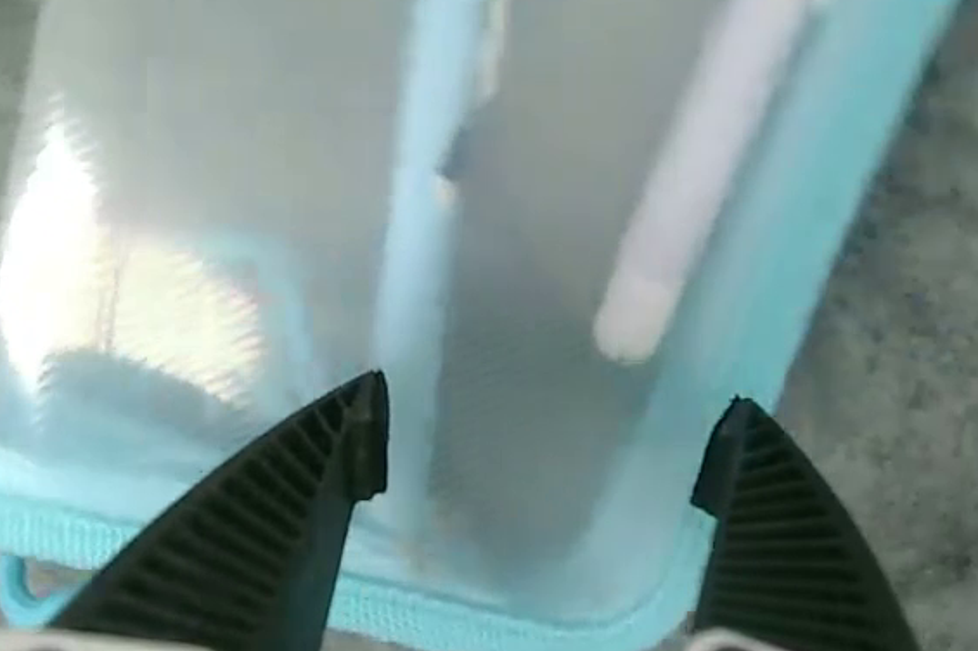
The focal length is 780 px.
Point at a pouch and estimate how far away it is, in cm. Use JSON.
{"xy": [267, 210], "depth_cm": 13.7}
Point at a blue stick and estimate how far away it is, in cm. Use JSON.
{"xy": [443, 123], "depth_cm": 13.4}
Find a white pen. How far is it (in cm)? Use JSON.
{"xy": [703, 174], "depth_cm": 13.7}
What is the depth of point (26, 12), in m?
0.127
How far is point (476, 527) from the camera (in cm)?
15.5
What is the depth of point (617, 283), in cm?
14.2
